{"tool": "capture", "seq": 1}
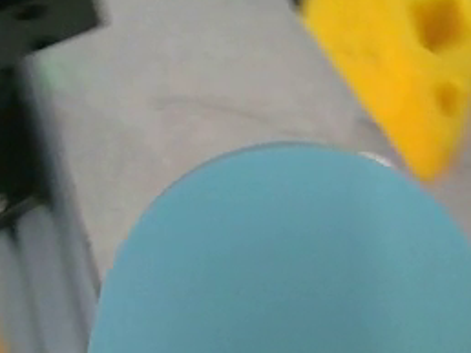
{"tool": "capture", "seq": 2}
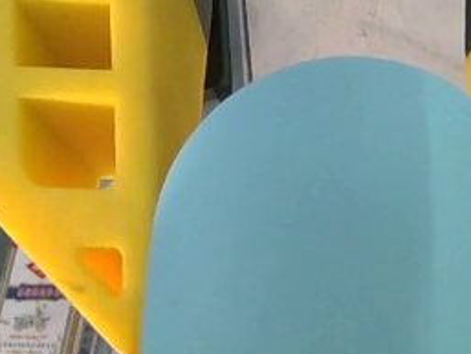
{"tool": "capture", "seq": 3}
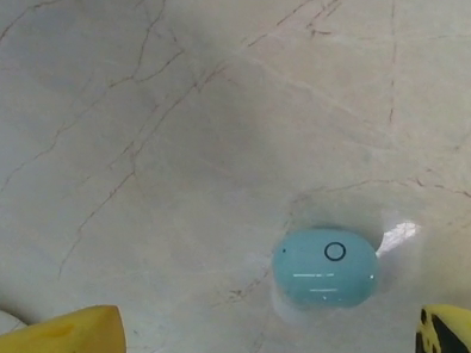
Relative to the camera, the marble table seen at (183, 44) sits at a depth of 94 mm.
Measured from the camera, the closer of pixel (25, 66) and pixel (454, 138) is pixel (454, 138).
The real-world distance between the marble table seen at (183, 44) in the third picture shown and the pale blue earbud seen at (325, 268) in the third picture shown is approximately 53 mm.
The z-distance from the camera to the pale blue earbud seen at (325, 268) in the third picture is 95 mm.
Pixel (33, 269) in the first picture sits 424 mm from the camera.
